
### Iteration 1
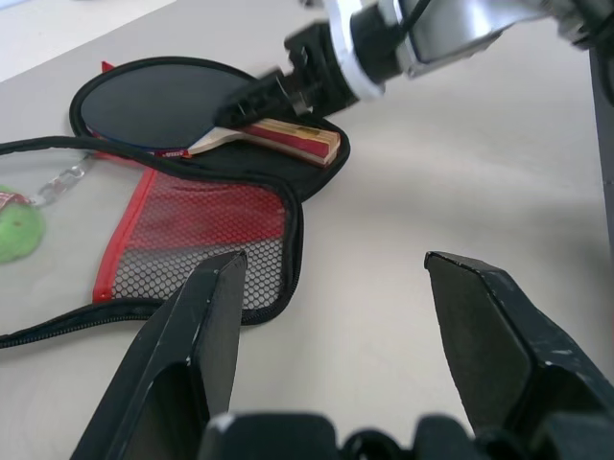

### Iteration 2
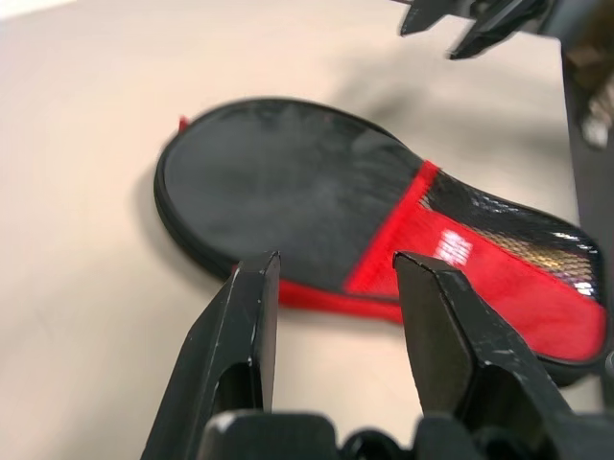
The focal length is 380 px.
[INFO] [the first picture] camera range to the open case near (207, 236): 24.3 cm
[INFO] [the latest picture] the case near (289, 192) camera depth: 24.0 cm
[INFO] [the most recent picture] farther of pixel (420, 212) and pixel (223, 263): pixel (420, 212)
